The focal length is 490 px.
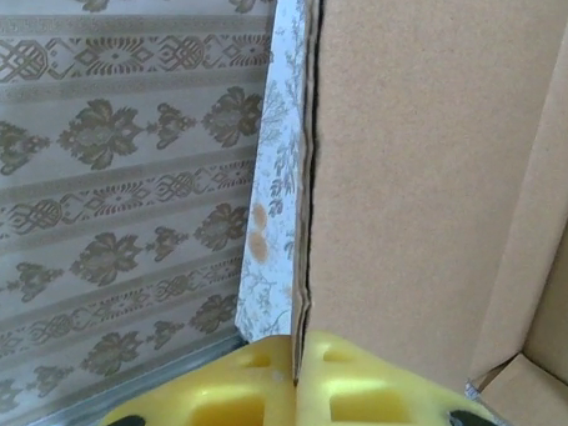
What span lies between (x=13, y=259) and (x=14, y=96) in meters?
0.155

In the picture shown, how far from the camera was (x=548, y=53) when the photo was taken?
18.3 centimetres

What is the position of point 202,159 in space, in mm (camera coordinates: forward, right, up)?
(511, -85, 57)

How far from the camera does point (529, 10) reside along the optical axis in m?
0.164

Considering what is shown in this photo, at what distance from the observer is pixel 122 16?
0.384m

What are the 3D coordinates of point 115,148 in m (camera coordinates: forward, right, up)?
(0.444, -0.154, 0.060)

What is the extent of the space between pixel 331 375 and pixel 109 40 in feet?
1.261

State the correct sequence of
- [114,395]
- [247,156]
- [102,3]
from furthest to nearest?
[114,395] → [247,156] → [102,3]

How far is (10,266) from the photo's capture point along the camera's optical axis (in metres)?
0.446

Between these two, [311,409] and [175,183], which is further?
[175,183]

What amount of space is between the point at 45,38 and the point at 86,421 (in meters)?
0.442

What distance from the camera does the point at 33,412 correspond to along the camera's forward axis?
55.8cm

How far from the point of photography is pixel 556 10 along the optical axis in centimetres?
17.5

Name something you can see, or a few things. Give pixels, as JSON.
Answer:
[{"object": "upright cardboard wall", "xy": [435, 105]}]

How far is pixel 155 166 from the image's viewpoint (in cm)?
48.1

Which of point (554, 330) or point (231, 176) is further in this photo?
point (231, 176)

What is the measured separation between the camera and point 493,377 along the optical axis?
0.982ft

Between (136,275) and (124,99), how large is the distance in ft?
0.683
